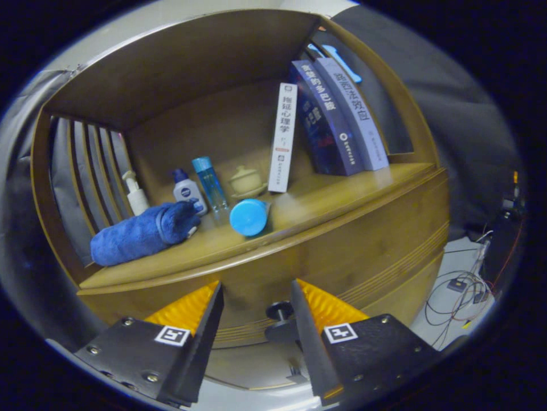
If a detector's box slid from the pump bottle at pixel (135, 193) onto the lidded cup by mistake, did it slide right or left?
right
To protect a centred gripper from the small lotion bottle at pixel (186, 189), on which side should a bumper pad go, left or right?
left
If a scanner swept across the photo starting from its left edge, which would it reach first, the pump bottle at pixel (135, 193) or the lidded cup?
the pump bottle
